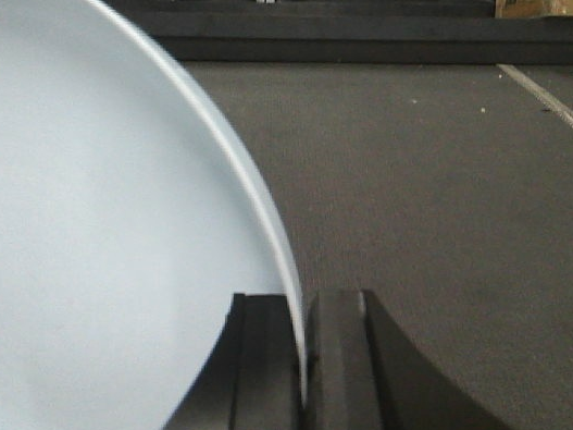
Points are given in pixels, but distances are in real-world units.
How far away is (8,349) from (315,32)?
2.780ft

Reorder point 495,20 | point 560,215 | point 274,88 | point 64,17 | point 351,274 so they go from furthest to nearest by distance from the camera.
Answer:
1. point 495,20
2. point 274,88
3. point 560,215
4. point 351,274
5. point 64,17

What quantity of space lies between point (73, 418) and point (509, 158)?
0.60 metres

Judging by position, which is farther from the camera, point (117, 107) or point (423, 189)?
point (423, 189)

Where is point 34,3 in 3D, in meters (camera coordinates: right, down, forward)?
(-0.059, -0.049, 0.125)

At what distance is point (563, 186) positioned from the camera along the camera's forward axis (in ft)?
1.92

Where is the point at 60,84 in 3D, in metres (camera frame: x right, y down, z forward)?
(-0.060, -0.035, 0.144)

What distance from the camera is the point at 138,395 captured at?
15.1 cm

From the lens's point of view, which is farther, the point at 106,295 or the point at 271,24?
the point at 271,24

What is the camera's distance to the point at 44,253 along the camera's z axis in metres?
0.16

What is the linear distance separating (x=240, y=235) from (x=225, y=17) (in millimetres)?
855

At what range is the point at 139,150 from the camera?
0.14 metres

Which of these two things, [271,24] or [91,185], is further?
[271,24]

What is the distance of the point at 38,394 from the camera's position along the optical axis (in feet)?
0.53

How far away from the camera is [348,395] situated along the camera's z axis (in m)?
0.08

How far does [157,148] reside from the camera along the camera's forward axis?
0.14 m

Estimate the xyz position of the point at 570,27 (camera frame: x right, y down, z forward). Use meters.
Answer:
(0.488, -0.322, 0.906)

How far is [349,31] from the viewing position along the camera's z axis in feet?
3.01

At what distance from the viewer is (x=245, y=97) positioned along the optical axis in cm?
80.9

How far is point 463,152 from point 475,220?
15.4 centimetres

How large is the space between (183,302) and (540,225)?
1.523 ft

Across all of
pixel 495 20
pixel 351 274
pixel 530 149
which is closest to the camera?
pixel 351 274
